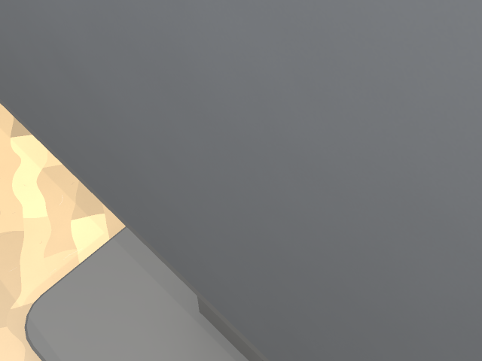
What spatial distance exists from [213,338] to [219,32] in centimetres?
28.5

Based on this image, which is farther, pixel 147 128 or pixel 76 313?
pixel 76 313

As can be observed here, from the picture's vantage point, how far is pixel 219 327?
0.398 meters

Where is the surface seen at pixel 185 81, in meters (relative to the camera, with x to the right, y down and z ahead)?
(-0.016, -0.029, 0.184)

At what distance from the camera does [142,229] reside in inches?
13.34

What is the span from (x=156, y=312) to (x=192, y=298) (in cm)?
2.5

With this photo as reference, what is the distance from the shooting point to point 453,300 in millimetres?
151

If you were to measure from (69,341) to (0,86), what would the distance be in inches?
6.38

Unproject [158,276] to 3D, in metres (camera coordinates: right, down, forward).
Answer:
(-0.055, 0.064, 0.425)

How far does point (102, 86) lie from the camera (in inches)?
9.52

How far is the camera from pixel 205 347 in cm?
40.1

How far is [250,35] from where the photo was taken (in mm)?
144

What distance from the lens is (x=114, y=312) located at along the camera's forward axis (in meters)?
0.412

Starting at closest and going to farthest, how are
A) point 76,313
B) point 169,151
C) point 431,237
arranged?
point 431,237 → point 169,151 → point 76,313

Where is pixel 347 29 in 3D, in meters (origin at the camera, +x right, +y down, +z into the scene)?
(0.020, -0.028, 0.118)

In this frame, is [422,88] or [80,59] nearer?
[422,88]

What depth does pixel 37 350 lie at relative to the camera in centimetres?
39.9

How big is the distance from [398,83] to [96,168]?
23.8 centimetres

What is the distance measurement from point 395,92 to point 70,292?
34.3 cm

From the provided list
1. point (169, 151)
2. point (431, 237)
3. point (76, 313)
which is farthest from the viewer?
point (76, 313)

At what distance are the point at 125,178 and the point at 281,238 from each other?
0.388 ft

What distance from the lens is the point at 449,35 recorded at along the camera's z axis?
0.101 meters

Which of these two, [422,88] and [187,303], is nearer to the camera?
[422,88]
